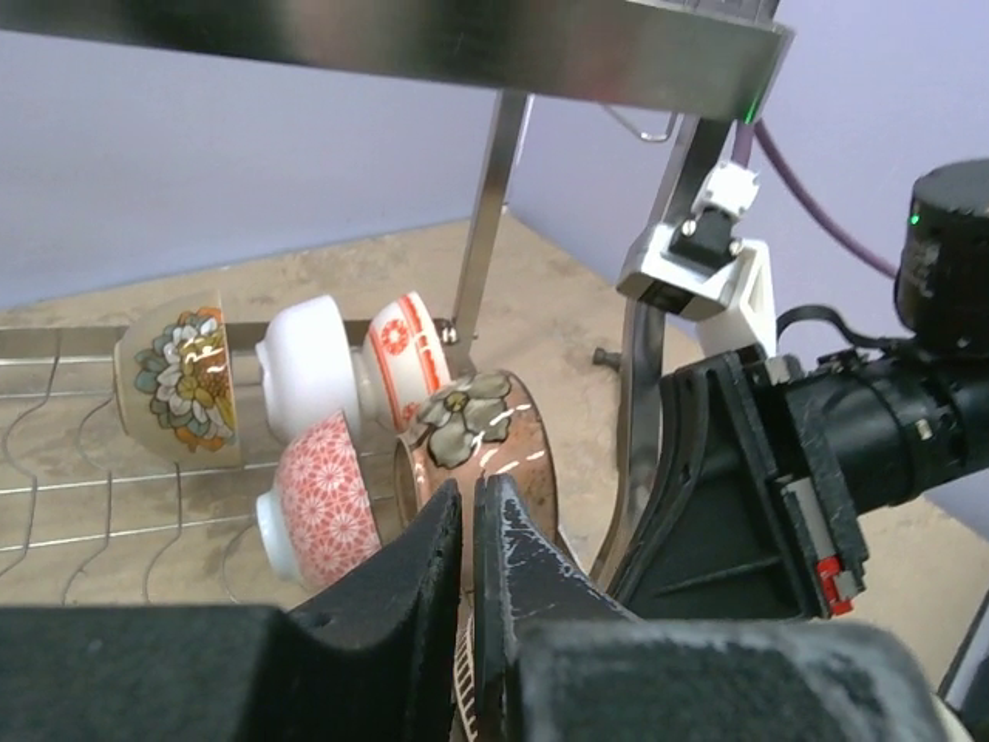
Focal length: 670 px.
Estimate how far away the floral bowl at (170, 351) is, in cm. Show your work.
Physical span: about 9.5 cm
Edge pixels: (164, 305), (183, 465)
Apparent span = sqrt((183 - 164)^2 + (465 - 305)^2) = 161 px
Distance = focal length * physical span / apparent span = 670 * 9.5 / 161 = 39.5 cm
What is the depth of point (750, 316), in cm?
24.9
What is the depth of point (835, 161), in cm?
64.6
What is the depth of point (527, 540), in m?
0.107
